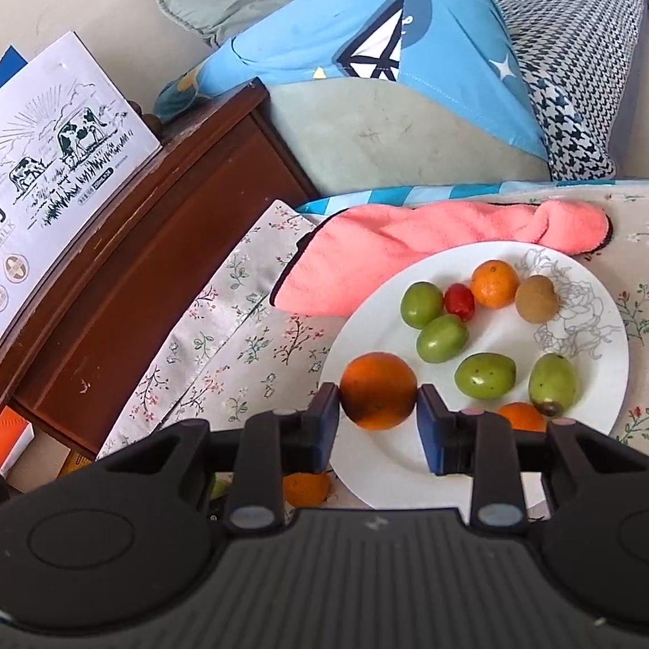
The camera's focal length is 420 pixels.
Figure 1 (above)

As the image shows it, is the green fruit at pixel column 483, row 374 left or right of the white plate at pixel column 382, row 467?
right
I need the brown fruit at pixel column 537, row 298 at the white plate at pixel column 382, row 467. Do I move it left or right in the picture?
left
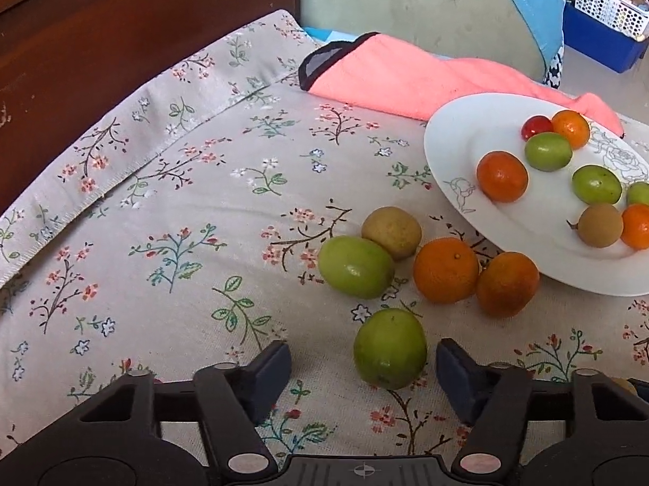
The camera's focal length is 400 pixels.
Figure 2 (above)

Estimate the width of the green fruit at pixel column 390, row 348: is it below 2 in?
yes
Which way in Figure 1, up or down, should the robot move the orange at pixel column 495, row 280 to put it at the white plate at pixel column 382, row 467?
down
